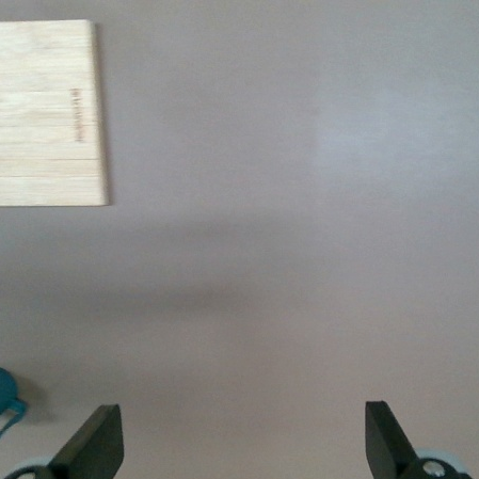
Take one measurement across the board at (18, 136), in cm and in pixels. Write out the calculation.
Real size: about 23.7 cm
Edges: (18, 22), (18, 205)
Size in pixels = 205 - 22 = 183 px
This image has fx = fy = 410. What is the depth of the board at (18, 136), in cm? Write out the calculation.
Distance = focal length * real size / size in pixels = 410 * 23.7 / 183 = 53.1 cm
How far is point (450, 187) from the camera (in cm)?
54.7
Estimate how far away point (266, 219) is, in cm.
57.5
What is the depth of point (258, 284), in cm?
59.3
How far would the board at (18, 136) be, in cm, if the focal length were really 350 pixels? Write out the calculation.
Distance = focal length * real size / size in pixels = 350 * 23.7 / 183 = 45.3 cm
